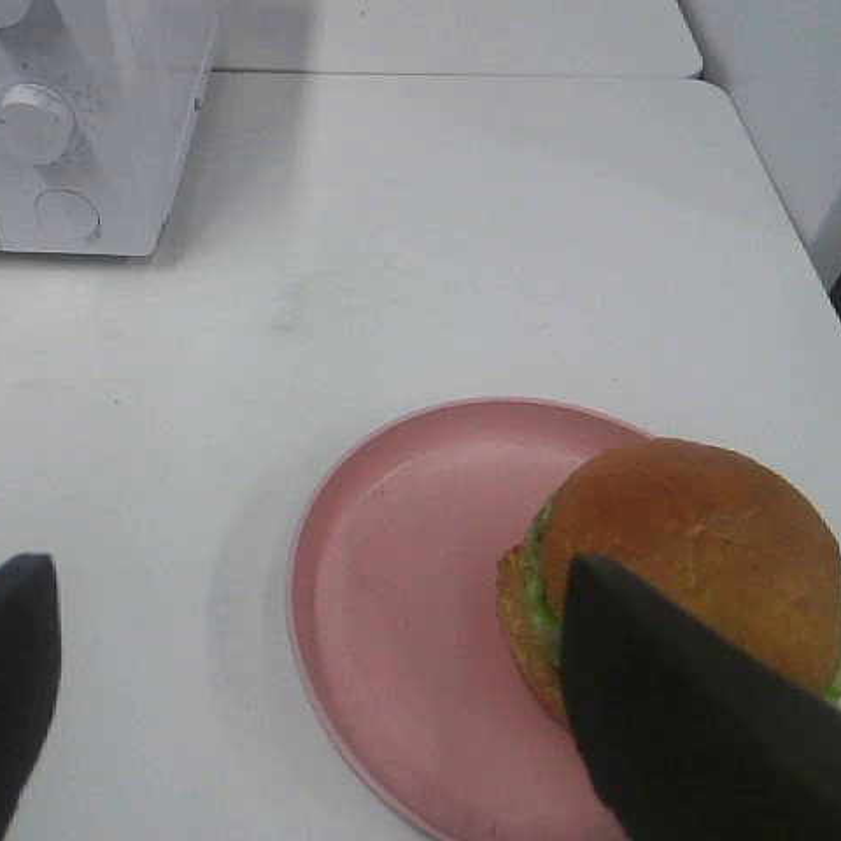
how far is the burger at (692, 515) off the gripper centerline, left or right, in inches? right 4.9 in
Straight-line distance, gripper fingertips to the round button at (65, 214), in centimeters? 42.9 cm
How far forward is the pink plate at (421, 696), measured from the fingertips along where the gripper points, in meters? 0.182 m
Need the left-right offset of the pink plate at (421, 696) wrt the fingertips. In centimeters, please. right 4.7 cm
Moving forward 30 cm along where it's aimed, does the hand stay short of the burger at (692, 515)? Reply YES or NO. NO
